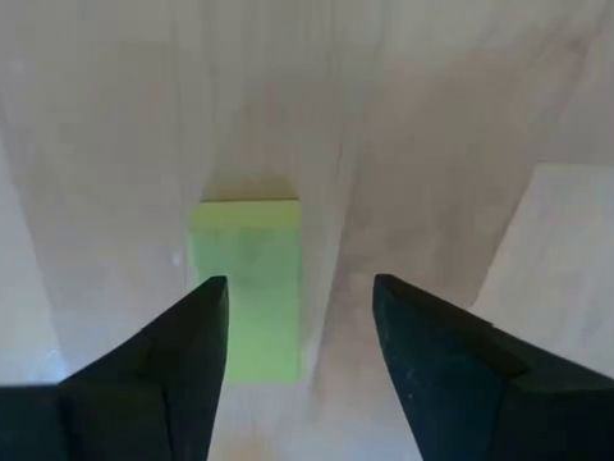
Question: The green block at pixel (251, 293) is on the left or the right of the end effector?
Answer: Left

